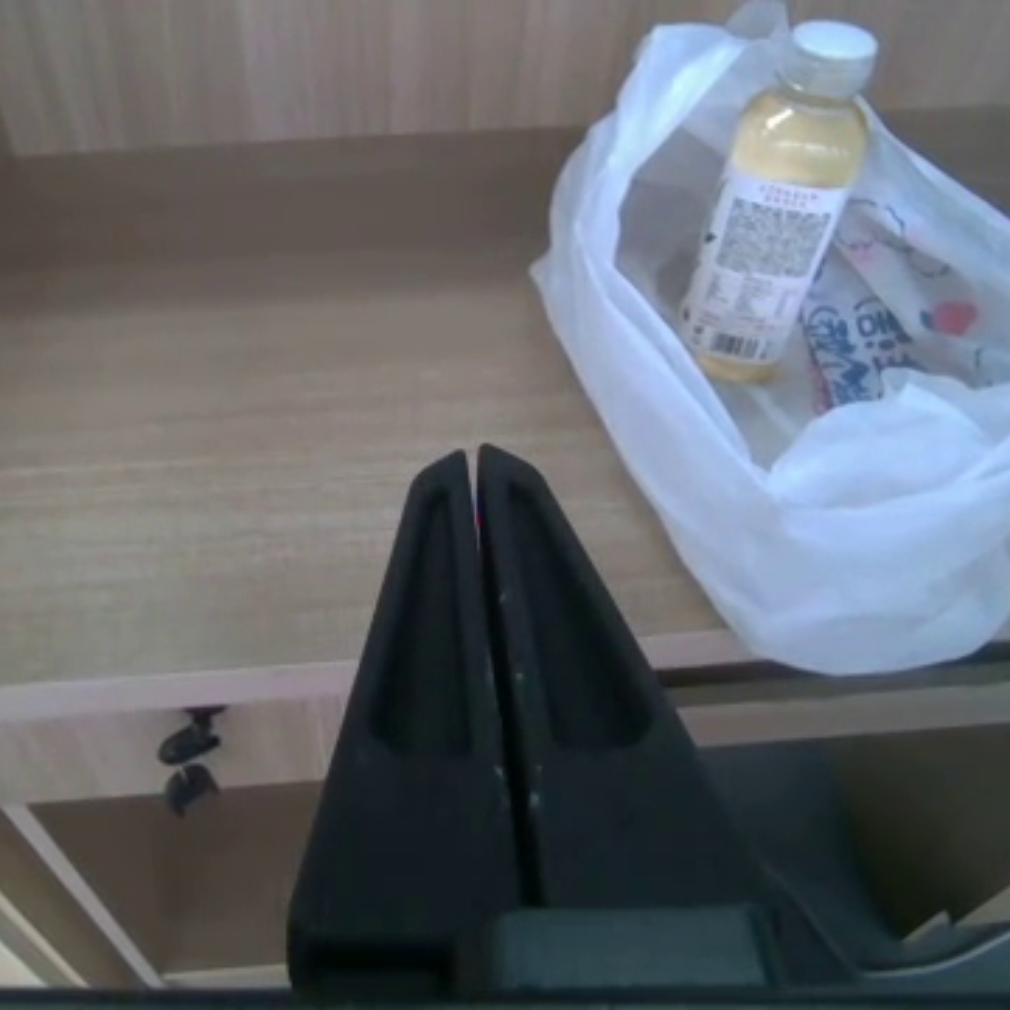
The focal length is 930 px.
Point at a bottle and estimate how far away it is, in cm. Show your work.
Pixel: (803, 127)
Edge pixels: (723, 182), (838, 218)
Span in pixels = sqrt((838 - 723)^2 + (218 - 182)^2) = 121 px
True span: about 5.6 cm
Distance from the camera = focal length * true span / span in pixels = 930 * 5.6 / 121 = 43.0 cm
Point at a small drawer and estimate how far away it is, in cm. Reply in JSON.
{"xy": [54, 758], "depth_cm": 46.0}
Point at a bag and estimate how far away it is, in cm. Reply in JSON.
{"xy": [840, 514], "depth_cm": 33.5}
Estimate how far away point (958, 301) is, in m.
0.49
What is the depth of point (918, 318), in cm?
51.8
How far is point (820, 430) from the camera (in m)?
0.37
